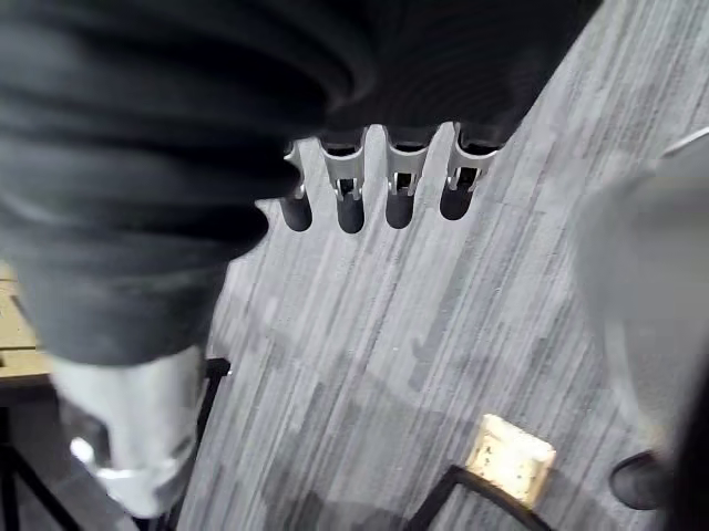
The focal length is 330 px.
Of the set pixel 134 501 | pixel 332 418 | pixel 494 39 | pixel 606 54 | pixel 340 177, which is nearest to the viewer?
pixel 494 39

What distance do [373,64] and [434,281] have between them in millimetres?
651

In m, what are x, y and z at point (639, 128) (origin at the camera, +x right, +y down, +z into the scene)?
(0.471, -0.240, 0.529)

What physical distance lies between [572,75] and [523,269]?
0.35 metres

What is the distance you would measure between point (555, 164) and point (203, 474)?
47.80 inches

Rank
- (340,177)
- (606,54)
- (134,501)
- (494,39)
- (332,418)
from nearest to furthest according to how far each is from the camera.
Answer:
(494,39)
(134,501)
(340,177)
(606,54)
(332,418)

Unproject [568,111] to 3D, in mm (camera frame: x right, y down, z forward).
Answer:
(391, -294, 584)

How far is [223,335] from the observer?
1.03 m

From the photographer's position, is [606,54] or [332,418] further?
[332,418]

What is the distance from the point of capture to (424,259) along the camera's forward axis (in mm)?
703

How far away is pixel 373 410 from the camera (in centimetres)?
73.5

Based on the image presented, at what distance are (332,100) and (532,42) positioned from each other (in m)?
0.04

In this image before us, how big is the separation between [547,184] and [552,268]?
15.0cm

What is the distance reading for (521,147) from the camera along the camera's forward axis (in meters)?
0.62

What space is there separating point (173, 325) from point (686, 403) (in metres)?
0.26

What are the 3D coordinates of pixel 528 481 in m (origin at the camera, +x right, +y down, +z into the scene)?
(0.310, 0.344, 0.564)

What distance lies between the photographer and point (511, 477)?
22.77 inches

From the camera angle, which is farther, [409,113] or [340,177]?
[340,177]

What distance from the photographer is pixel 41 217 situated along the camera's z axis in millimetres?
49

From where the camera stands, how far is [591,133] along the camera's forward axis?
1.847 ft

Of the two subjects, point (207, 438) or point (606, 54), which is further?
point (207, 438)

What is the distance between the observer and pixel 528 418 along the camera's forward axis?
1.887ft

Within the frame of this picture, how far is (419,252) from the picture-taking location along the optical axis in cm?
71.1
